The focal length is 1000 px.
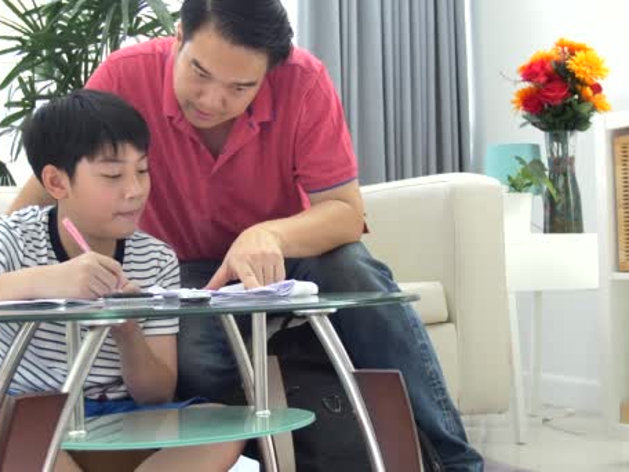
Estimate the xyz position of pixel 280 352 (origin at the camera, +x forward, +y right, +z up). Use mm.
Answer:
(1492, -50, -174)

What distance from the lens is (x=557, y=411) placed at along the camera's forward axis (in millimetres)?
3315

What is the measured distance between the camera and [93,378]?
1.32m

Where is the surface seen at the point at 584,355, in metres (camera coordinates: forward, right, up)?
(3.38, 0.90, -0.40)

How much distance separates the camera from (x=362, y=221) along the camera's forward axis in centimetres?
159

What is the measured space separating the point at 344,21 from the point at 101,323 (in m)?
2.95

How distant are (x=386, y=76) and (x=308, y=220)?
2.40 m

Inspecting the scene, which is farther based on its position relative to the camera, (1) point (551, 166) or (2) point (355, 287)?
(1) point (551, 166)

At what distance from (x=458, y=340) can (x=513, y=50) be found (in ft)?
5.99

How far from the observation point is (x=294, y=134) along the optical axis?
1.61 m

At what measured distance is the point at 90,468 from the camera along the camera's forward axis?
1206mm

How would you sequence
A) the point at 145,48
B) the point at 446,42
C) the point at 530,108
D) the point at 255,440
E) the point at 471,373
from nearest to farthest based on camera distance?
the point at 255,440 < the point at 145,48 < the point at 471,373 < the point at 530,108 < the point at 446,42

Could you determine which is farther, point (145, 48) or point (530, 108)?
point (530, 108)

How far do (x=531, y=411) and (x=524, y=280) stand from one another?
0.63 metres

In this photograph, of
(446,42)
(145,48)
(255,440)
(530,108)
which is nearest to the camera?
(255,440)

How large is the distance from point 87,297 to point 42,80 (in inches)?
69.1

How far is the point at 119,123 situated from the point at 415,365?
543 millimetres

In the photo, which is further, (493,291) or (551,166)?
(551,166)

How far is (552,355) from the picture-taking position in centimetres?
350

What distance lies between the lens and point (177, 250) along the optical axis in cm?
168

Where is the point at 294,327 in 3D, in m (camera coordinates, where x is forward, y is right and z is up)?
(1.52, -0.03, -0.14)

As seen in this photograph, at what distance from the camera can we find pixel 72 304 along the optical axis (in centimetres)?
96

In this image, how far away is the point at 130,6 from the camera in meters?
2.52
